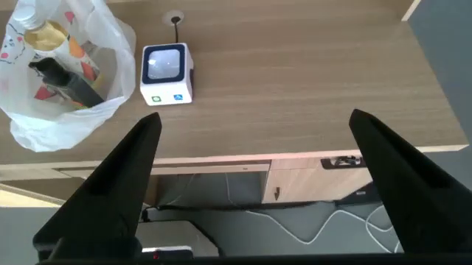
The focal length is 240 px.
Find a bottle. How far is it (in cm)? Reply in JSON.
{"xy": [76, 90], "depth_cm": 44.1}
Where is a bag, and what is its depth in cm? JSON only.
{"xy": [49, 127], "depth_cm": 39.9}
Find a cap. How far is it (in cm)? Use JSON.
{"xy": [25, 15], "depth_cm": 39.5}
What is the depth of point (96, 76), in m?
0.537
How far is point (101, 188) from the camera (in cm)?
7.8
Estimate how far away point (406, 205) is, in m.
0.081
